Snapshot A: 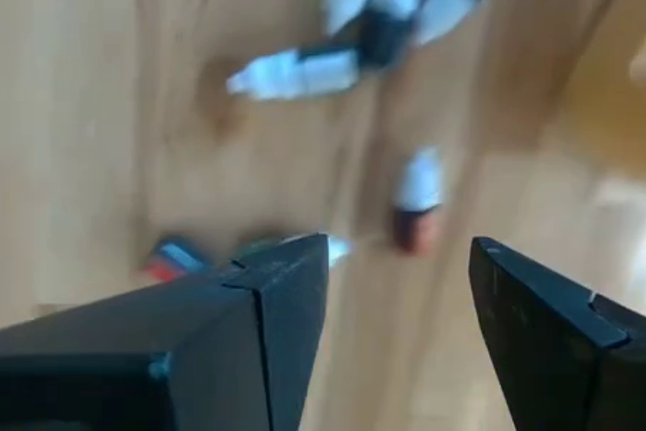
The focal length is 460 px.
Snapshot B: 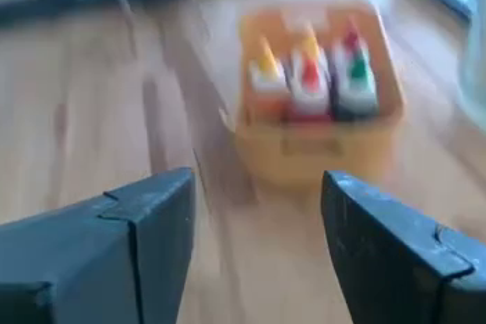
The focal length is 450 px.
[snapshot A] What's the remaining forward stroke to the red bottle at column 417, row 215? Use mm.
~93 mm
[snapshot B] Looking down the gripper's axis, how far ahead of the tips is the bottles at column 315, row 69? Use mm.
~232 mm
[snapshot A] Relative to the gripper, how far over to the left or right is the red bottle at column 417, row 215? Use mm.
15 mm to the right
